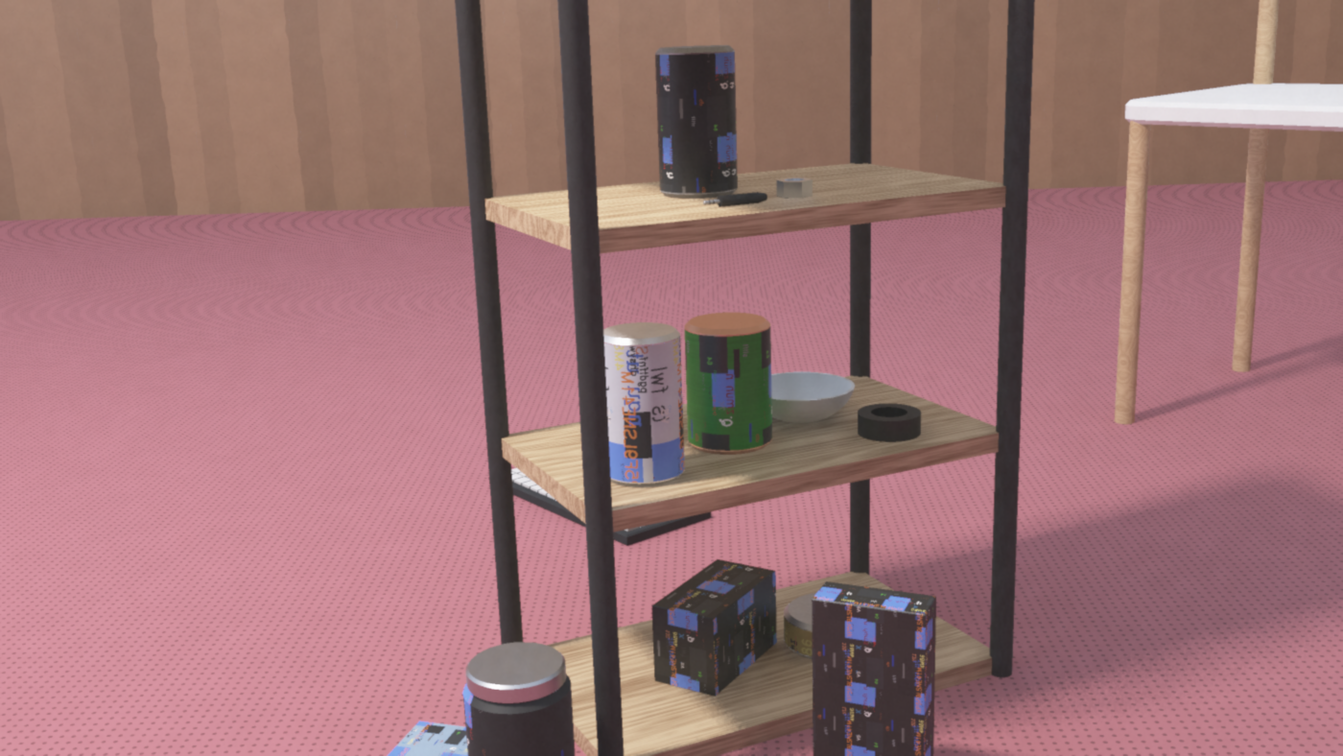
Question: From the camera, how far is the point at [6, 287]?
(1) 20.3 ft
(2) 37.1 ft
(3) 11.0 ft
Answer: 3

Question: What's the distance from my viewpoint to the point at [945, 620]?
(1) 2.5 ft
(2) 4.5 ft
Answer: 2

Question: Please tell me the depth of the bowl located at [809, 389] as seen from the camera.
(1) 1.4 ft
(2) 2.4 ft
(3) 0.8 ft
(4) 4.3 ft
Answer: 4

Question: Any idea how far the box located at [714, 626] is from the bowl located at [809, 389]?
(1) 0.8 ft
(2) 0.4 ft
Answer: 1

Question: closest to cam between the point at [619, 107] and the point at [680, 402]?
(1) the point at [680, 402]
(2) the point at [619, 107]
Answer: 1

